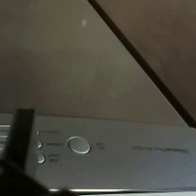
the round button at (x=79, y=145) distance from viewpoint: 41.9 cm
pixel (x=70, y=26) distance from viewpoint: 71.4 cm
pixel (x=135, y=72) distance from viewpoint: 59.9 cm
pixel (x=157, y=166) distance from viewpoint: 42.7 cm
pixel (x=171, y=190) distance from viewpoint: 40.7 cm
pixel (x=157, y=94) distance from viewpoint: 55.6 cm
